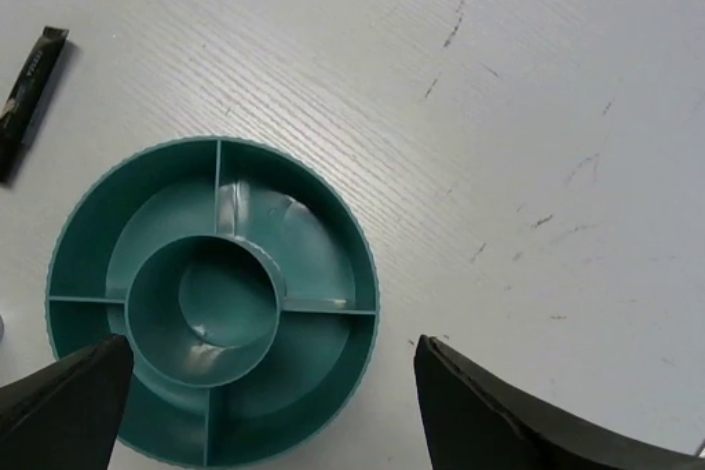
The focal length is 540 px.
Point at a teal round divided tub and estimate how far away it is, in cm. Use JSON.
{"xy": [171, 266], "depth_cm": 25.1}
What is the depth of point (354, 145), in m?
0.329
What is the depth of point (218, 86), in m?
0.327
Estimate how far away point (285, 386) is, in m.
0.301
